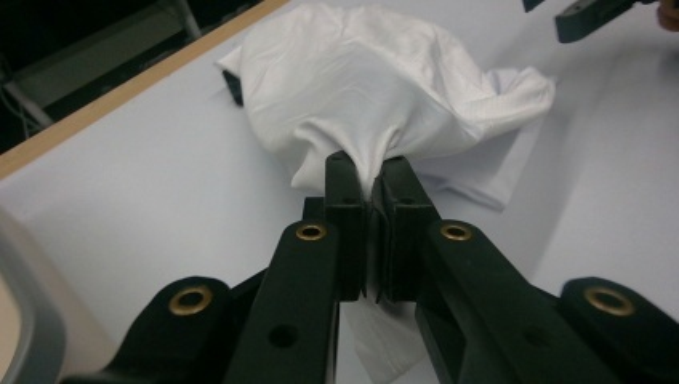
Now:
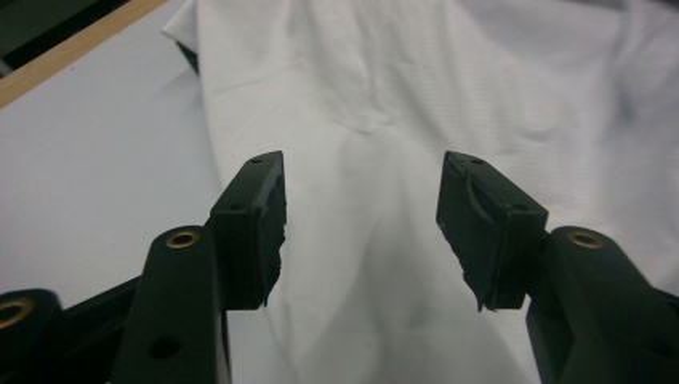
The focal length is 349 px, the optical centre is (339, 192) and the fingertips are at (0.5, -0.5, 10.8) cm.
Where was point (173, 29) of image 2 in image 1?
[226, 62]
